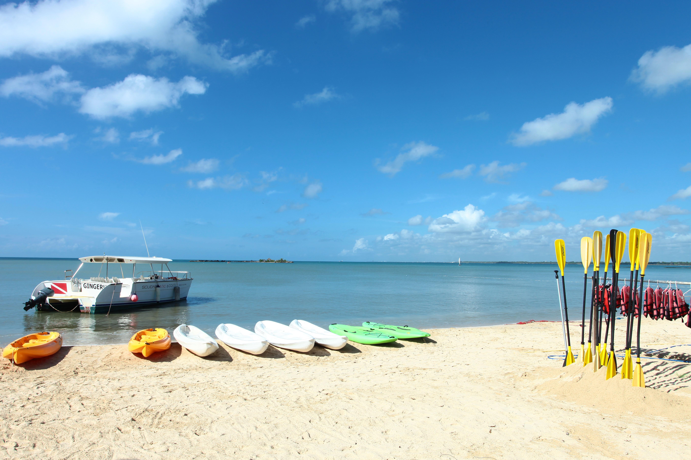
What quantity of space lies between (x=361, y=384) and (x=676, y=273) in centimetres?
8767

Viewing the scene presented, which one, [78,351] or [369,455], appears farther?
[78,351]

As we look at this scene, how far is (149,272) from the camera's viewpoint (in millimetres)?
23766

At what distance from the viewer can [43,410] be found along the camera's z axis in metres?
5.68

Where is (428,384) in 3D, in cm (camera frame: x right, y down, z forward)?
(154, 284, 697)

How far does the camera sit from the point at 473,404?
581 cm

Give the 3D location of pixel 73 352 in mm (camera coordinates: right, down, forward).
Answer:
(-6286, 2832, 8758)

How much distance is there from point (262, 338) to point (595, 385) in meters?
7.29

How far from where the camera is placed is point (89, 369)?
786 centimetres

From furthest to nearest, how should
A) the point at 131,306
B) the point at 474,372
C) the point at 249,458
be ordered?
1. the point at 131,306
2. the point at 474,372
3. the point at 249,458

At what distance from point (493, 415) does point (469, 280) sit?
51534mm

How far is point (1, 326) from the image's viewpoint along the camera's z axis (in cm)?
1489

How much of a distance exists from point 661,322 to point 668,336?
4.23 m

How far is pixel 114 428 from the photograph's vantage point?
197 inches

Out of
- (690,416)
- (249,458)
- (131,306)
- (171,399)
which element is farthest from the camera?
(131,306)

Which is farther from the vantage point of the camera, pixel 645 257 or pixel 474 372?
pixel 474 372

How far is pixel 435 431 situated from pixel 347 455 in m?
1.27

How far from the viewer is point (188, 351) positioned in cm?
907

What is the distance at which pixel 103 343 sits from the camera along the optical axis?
12016 mm

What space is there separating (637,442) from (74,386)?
8.61 metres

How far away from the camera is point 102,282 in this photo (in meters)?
18.5

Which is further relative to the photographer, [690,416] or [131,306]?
[131,306]

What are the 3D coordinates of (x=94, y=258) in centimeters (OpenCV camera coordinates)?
(-1209, 139, 1828)
